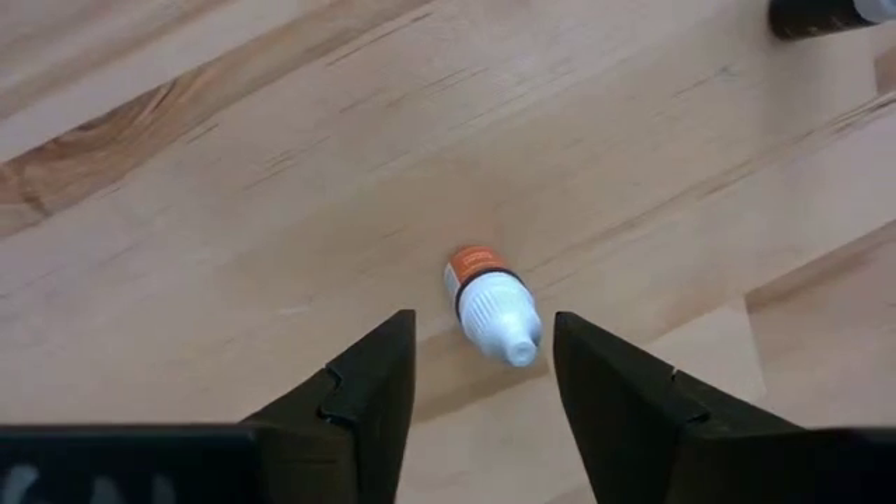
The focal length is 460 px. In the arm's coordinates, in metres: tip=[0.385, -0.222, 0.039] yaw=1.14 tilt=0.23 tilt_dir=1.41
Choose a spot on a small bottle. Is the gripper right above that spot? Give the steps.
Small bottle: at (490, 294)
Going straight down, the gripper lands at: (493, 335)
Offset right in the image ~ -0.003 m
Offset up in the image ~ 0.013 m
Image right, in the arm's axes = (cos(yaw), sin(yaw)) = (cos(1.14), sin(1.14)) = (0.418, 0.909)
Image up, in the arm's axes = (-sin(yaw), cos(yaw)) = (-0.909, 0.418)
Move = offset right * image right + offset up * image up = -0.003 * (0.418, 0.909) + 0.013 * (-0.909, 0.418) = (-0.013, 0.003) m
Goal = tip + move = (0.385, -0.222) + (-0.013, 0.003) = (0.372, -0.219) m
Length of the move = sqrt((-0.013)**2 + 0.003**2) = 0.013 m
Lined up (within 0.02 m)? 0.013 < 0.02, so yes
